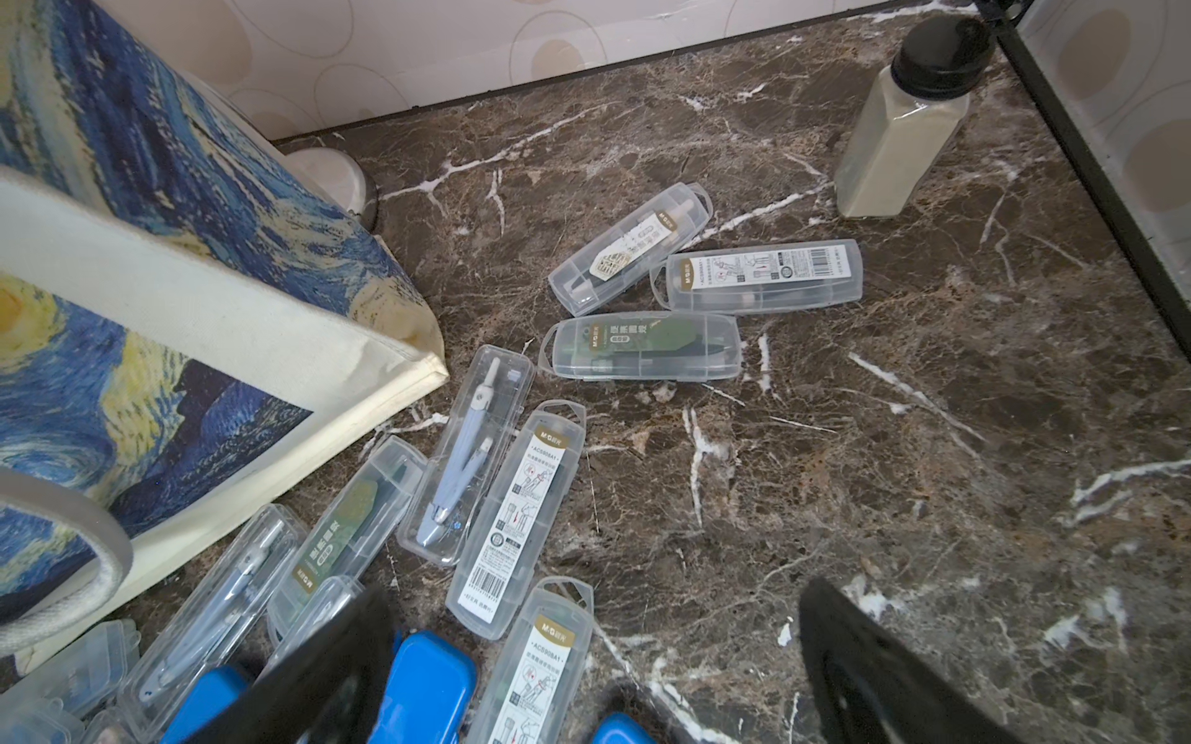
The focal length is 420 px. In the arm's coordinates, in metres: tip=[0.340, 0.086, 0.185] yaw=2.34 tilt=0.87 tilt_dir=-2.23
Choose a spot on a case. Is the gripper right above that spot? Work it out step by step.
Case: pixel (667, 221)
Spot straight below the gripper: (644, 576)
Offset right in the image: about 0.029 m
Offset up in the image: about 0.227 m
Image right, in the arm's axes = (cos(yaw), sin(yaw)) = (cos(2.34), sin(2.34)) = (-0.696, 0.718)
Image up, in the arm's axes = (-sin(yaw), cos(yaw)) = (-0.718, -0.696)
Move = offset right * image right + offset up * image up = 0.029 * (-0.696, 0.718) + 0.227 * (-0.718, -0.696) = (-0.183, -0.137) m
Goal = tip + move = (0.340, 0.086) + (-0.183, -0.137) = (0.157, -0.051) m
Length of the move = sqrt((-0.183)^2 + (-0.137)^2) = 0.229 m
Lined up (within 0.02 m)? 0.229 >= 0.02, so no
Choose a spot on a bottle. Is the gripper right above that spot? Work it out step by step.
Bottle: pixel (915, 106)
Spot straight below the gripper: (644, 576)
Offset right in the image: about 0.165 m
Offset up in the image: about 0.223 m
Image right, in the arm's axes = (cos(yaw), sin(yaw)) = (cos(2.34), sin(2.34)) = (-0.696, 0.718)
Image up, in the arm's axes = (-sin(yaw), cos(yaw)) = (-0.718, -0.696)
Move = offset right * image right + offset up * image up = 0.165 * (-0.696, 0.718) + 0.223 * (-0.718, -0.696) = (-0.275, -0.037) m
Goal = tip + move = (0.340, 0.086) + (-0.275, -0.037) = (0.065, 0.049) m
Length of the move = sqrt((-0.275)^2 + (-0.037)^2) = 0.277 m
Lined up (within 0.02 m)? 0.277 >= 0.02, so no
